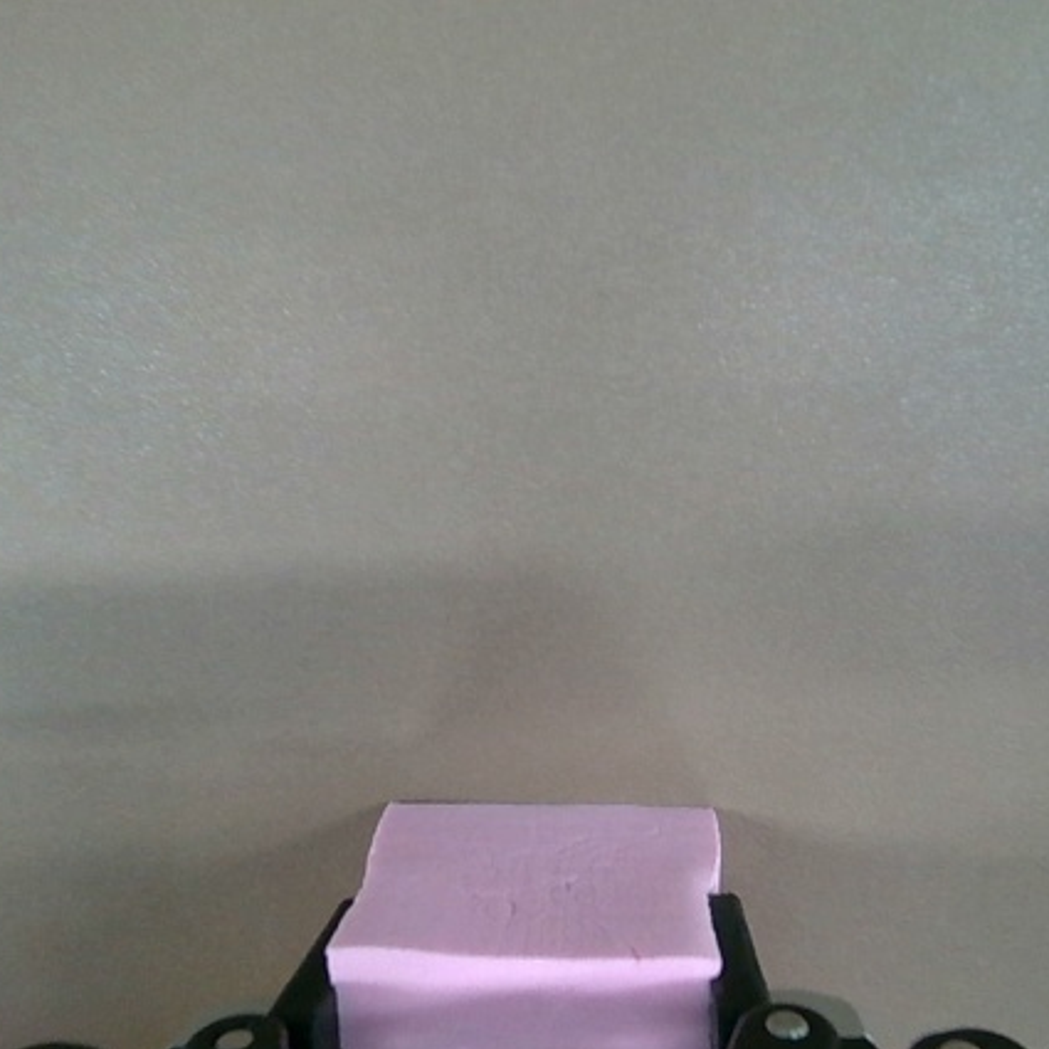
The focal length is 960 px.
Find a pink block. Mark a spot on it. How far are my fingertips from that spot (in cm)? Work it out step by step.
Where the fingertips would meet: at (538, 941), depth ≈ 16.4 cm
Pink block: at (522, 958), depth ≈ 12.4 cm
Forward = object depth − fingertip depth = 12.4 − 16.4 = -4.0 cm
Right of the fingertips ≈ 0.1 cm
Down from the fingertips ≈ -1.2 cm
Total distance = √(forward² + right² + down²) = √((-4.0)² + 0.1² + (-1.2)²) = 4.2 cm
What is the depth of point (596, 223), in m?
0.167
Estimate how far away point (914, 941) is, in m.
0.186
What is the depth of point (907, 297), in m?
0.170
